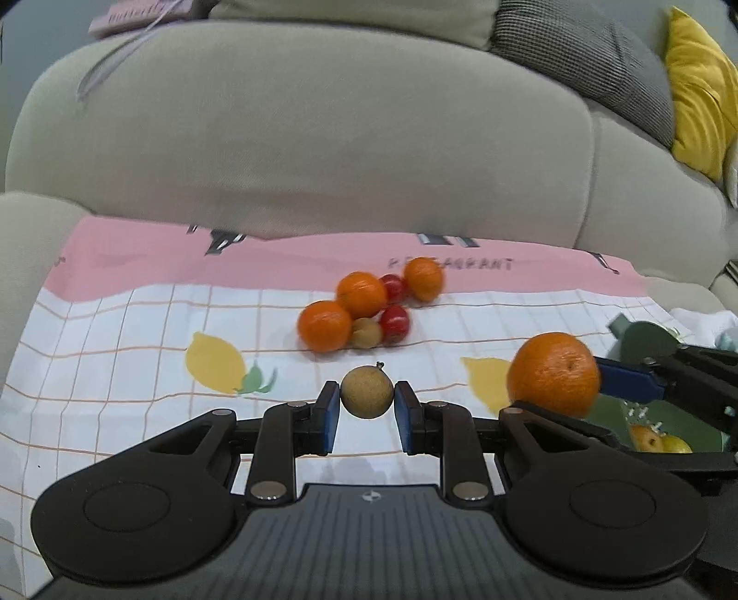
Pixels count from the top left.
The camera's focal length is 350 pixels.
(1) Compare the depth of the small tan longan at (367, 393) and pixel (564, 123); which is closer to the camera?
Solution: Pretty sure it's the small tan longan at (367, 393).
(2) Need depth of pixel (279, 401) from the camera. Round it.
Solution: 24 centimeters or so.
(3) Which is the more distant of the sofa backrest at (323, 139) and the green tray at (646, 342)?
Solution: Farther: the sofa backrest
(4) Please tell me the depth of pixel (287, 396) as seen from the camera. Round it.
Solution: About 25 centimeters.
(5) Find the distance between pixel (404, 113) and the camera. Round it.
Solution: The camera is 37 centimeters from pixel (404, 113).
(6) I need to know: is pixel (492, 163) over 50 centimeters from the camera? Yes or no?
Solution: No
